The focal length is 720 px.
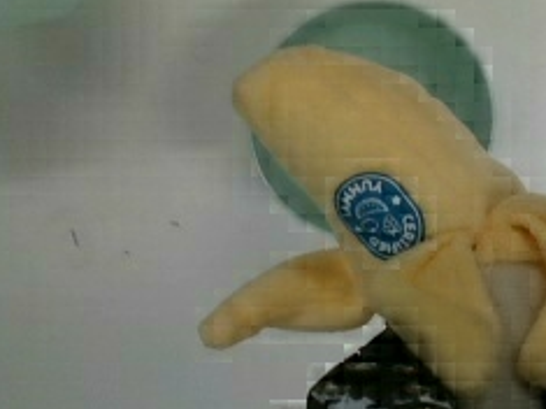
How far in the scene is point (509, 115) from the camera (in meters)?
0.437

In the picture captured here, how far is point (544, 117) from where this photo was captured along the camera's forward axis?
0.435 m

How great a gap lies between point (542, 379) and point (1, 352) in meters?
0.383

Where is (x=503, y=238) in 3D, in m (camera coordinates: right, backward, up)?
(0.048, -0.146, -0.007)

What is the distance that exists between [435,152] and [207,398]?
31.8 centimetres

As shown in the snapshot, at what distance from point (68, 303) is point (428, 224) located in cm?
34.2

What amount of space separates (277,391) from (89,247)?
145mm

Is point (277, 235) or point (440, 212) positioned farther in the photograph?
point (277, 235)

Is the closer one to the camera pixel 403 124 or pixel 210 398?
pixel 403 124

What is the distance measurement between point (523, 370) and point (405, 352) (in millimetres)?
23

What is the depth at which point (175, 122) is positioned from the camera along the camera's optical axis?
45.3cm

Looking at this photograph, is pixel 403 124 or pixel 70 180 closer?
pixel 403 124

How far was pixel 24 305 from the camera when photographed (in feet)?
1.475

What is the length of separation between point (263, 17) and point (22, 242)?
203 millimetres

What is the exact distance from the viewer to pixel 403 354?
0.464ft

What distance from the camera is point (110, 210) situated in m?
0.450

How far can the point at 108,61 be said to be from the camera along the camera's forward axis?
45.8 cm

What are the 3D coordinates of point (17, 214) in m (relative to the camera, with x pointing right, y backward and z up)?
(-0.156, -0.453, -0.007)

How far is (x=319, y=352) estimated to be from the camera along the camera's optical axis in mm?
427

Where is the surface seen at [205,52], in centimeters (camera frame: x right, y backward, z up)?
(-4.2, -45.4, 9.5)

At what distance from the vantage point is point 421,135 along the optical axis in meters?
0.155
